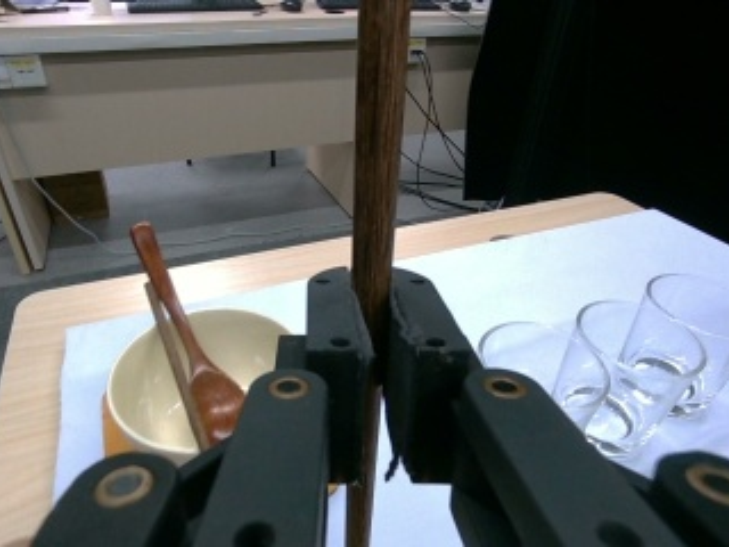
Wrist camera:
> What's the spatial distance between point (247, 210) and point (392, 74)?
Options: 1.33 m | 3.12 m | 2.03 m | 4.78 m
2.03 m
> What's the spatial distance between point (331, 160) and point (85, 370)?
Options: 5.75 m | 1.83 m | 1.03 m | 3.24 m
1.83 m
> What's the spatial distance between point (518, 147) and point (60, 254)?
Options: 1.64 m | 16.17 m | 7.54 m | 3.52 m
1.64 m
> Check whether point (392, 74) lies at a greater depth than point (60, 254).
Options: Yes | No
No
